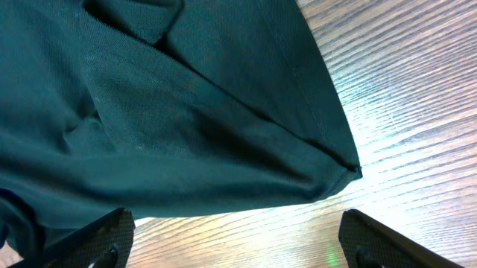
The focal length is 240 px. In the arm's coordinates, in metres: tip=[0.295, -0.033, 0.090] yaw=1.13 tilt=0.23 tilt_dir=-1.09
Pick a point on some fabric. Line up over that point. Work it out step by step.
Fabric: at (173, 119)
Spot straight below the gripper: (256, 104)
Error right in the picture ≈ -0.063 m
Error up in the picture ≈ -0.016 m
Picture right, in the arm's axes = (cos(yaw), sin(yaw)) = (cos(1.13), sin(1.13)) = (0.427, 0.904)
Picture up, in the arm's axes = (-sin(yaw), cos(yaw)) = (-0.904, 0.427)
Move = error right × picture right + error up × picture up = -0.063 × (0.427, 0.904) + (-0.016) × (-0.904, 0.427) = (-0.012, -0.064) m
Goal = tip + move = (0.295, -0.033) + (-0.012, -0.064) = (0.283, -0.097) m
Distance to move = √((-0.012)² + (-0.064)²) = 0.065 m
Lined up before the move (within 0.02 m)? 0.065 ≥ 0.02, so no
